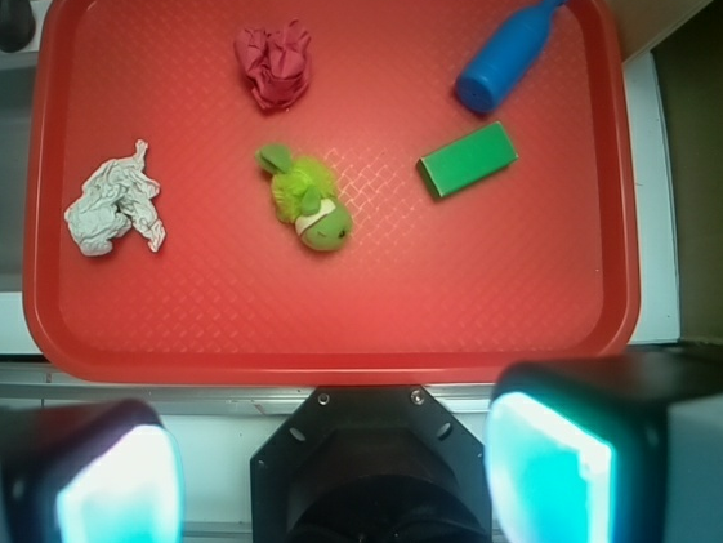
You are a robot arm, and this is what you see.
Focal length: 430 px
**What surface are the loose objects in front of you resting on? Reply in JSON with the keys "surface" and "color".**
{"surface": "tray", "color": "red"}

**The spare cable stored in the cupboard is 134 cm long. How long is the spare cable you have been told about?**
134 cm

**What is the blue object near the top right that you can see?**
A blue bottle

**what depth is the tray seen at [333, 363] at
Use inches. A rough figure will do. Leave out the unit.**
11

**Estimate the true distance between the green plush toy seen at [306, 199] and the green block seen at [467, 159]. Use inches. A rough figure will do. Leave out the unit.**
5

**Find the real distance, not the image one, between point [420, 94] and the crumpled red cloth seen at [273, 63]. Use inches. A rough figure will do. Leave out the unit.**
4

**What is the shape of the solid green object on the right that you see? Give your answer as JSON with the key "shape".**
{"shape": "rectangular box"}

